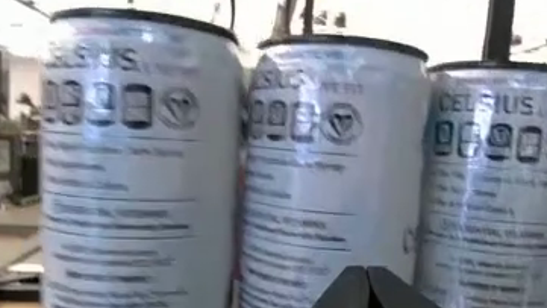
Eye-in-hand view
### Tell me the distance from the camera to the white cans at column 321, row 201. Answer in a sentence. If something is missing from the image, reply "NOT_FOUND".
The estimated depth of the white cans at column 321, row 201 from the camera is 6 inches.

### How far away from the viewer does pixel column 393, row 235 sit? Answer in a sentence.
Pixel column 393, row 235 has a depth from the camera of 6 inches.

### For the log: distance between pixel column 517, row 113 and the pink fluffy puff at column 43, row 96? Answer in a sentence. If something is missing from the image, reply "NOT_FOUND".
NOT_FOUND

